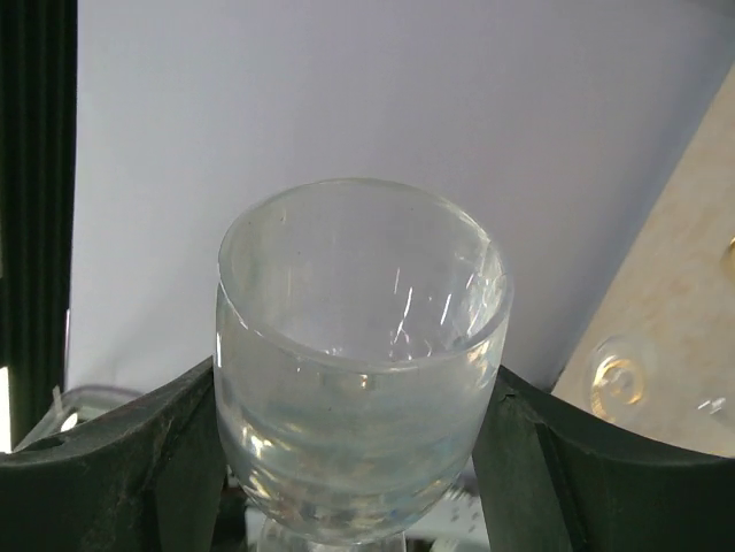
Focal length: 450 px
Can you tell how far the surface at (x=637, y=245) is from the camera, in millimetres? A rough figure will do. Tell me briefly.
Maybe 727 millimetres.
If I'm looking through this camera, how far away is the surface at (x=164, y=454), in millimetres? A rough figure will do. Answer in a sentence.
It's about 72 millimetres away.
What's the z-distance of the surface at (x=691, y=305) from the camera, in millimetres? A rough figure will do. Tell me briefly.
Looks like 598 millimetres.
